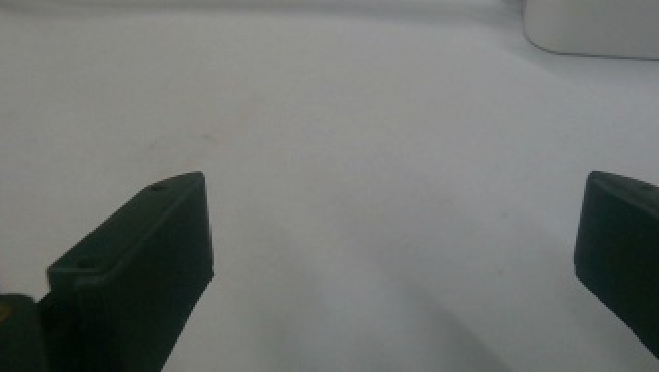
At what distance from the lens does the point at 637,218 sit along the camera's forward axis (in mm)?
77

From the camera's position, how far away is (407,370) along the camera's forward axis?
120 mm

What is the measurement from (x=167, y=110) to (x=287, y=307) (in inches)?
4.41

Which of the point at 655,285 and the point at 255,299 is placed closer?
the point at 655,285

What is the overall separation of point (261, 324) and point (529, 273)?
3.23 inches

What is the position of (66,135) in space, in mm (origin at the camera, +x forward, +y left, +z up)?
(193, 114, 22)

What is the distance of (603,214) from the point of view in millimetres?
85

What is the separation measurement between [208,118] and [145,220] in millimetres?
126

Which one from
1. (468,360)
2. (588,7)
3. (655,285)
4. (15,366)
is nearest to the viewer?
(15,366)

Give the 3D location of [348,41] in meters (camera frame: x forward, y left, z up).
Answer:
(0.220, -0.010, 0.073)

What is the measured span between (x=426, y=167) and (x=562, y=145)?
53 mm

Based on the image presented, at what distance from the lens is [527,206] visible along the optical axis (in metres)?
0.149

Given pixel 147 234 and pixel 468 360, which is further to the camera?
pixel 468 360

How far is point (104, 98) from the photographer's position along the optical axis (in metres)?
0.207

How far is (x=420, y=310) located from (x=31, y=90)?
209 mm

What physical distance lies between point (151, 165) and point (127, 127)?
1.16 inches

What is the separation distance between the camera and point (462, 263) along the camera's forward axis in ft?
0.453

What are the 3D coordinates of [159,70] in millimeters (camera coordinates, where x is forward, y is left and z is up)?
(219, 84, 58)

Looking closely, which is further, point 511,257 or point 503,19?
point 503,19

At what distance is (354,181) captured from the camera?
0.163m

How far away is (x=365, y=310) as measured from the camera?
13.1 cm

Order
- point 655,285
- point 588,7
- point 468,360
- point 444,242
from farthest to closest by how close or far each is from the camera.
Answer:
point 588,7
point 444,242
point 468,360
point 655,285

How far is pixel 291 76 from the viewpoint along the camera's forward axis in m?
0.206
